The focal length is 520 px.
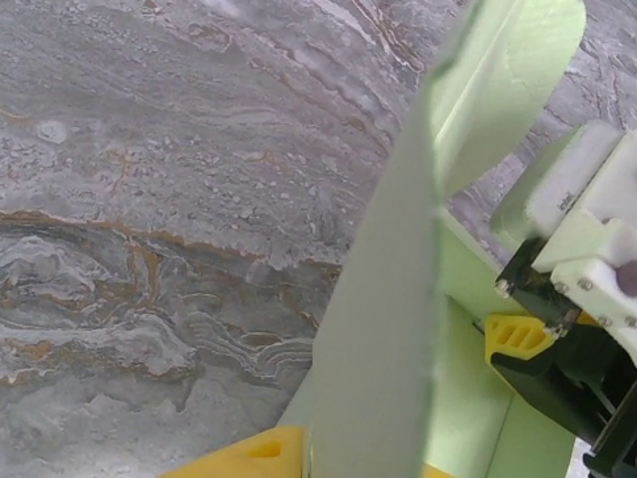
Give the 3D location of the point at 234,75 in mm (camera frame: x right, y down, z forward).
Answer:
(-41, -79, 251)

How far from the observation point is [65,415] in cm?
16.3

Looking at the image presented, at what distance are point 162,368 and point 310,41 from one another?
0.635 ft

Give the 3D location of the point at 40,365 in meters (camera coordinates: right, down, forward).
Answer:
(-0.092, 0.042, 0.165)

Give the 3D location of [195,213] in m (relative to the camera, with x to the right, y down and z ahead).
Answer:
(-0.052, -0.011, 0.214)

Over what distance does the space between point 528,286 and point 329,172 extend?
12.9 cm

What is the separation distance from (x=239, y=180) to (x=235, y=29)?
0.086m

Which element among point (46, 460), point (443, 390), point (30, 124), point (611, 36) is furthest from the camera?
point (611, 36)

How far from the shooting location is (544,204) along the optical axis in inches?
5.44

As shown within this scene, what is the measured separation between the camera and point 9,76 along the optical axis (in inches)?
7.72

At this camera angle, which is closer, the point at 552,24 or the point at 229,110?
the point at 552,24

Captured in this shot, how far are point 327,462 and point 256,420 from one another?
5.44 inches

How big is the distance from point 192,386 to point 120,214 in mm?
72

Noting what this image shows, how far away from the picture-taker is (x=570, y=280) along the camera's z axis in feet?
0.442

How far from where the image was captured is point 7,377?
6.25 inches

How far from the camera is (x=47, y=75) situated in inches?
8.03

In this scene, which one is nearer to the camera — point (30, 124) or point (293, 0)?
point (30, 124)

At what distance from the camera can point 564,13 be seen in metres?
0.161

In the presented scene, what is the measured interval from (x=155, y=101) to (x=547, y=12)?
0.154m

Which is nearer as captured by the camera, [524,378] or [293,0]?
[524,378]

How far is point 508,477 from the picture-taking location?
0.723ft

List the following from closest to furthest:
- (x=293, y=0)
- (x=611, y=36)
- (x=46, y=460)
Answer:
(x=46, y=460) < (x=293, y=0) < (x=611, y=36)

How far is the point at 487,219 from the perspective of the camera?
0.998ft
